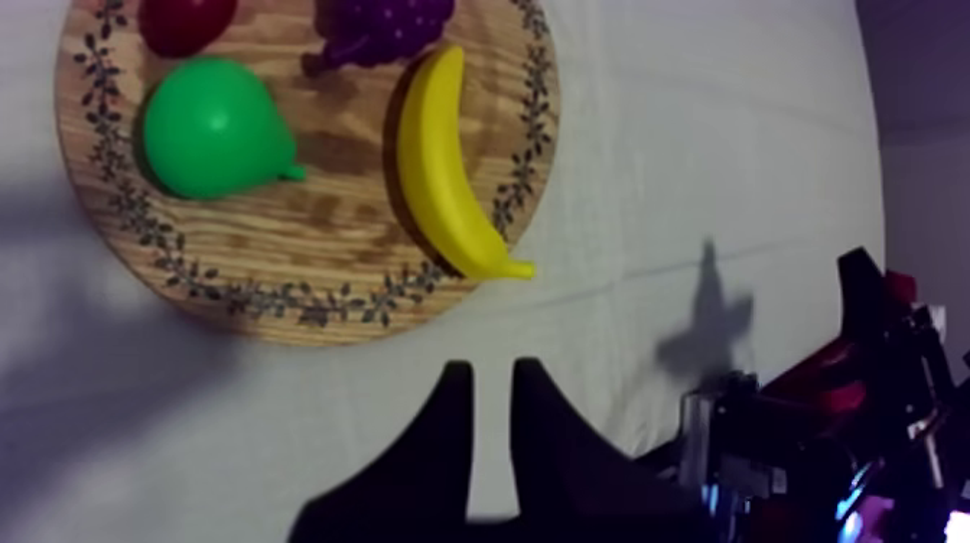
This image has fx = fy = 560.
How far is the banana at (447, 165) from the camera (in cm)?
34.8
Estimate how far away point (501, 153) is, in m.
0.370
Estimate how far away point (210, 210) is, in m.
0.285
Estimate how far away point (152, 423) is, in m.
0.264
